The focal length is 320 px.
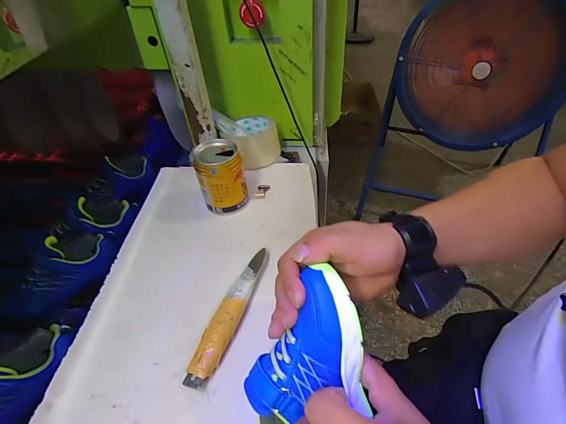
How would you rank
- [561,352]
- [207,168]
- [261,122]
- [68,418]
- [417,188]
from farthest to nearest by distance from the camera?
[417,188]
[261,122]
[207,168]
[68,418]
[561,352]

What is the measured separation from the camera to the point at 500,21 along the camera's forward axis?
3.292 ft

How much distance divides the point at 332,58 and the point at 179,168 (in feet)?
1.209

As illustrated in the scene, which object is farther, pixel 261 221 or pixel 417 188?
pixel 417 188

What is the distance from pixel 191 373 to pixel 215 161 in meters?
0.249

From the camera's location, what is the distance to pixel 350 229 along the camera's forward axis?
275mm

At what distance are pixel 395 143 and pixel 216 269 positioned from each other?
5.556 ft

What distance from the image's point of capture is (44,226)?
778mm

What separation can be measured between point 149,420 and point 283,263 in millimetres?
190

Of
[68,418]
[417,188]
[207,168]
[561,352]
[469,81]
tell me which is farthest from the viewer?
[417,188]

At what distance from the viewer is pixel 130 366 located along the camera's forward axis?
336 millimetres

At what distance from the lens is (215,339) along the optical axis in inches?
12.93

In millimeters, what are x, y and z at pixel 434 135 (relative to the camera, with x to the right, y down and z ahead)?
(559, -281, 1144)

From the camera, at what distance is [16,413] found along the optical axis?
35.3cm

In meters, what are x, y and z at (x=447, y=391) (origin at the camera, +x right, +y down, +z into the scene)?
(0.187, 0.203, 0.352)

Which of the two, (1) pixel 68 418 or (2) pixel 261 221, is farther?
(2) pixel 261 221

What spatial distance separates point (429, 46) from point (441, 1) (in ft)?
0.440

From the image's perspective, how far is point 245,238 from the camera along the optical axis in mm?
447

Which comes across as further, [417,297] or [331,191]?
[331,191]

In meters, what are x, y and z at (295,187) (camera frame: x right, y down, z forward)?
(0.022, -0.040, 0.522)

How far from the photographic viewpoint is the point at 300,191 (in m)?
0.516

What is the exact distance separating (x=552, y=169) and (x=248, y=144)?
41.3 cm

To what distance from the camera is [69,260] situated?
45.8cm
